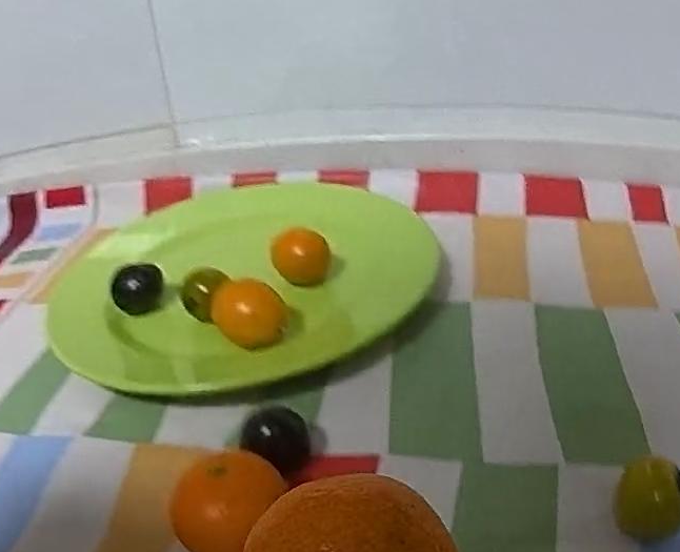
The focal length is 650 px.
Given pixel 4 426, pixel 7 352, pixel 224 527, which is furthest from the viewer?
pixel 7 352

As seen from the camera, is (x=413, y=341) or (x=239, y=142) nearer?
(x=413, y=341)

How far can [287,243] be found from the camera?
34.6cm

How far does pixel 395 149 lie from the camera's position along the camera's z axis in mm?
454

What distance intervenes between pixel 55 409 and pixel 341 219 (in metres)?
0.20

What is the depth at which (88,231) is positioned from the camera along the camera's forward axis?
18.82 inches

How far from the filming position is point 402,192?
1.467ft

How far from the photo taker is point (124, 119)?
1.596 feet

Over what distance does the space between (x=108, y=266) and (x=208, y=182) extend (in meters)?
0.12

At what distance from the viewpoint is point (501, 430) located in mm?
249

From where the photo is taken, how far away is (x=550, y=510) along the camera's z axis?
0.21m

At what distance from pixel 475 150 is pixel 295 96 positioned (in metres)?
0.13

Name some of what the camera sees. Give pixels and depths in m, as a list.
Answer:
- green-yellow fruit (651, 497): 0.186 m

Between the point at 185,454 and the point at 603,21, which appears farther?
the point at 603,21

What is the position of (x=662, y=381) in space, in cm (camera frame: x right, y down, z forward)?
(14.6, 4.3, 26.4)

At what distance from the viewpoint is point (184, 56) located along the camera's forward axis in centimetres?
45.3

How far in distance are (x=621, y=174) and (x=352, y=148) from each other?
192 mm

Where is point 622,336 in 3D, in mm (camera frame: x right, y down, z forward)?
(138, 26, 295)
